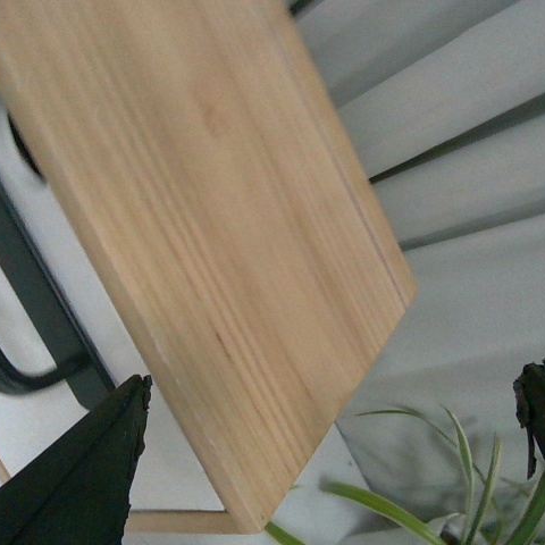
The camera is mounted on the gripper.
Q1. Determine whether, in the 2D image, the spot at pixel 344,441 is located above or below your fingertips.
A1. In the 2D image, the spot at pixel 344,441 is below the fingertips.

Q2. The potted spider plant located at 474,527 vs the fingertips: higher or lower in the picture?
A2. The potted spider plant located at 474,527 is lower in the picture.

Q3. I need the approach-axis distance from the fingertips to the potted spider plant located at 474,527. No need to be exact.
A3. Close to 0.18 meters.

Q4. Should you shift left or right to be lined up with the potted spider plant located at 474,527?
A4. Looks like right.

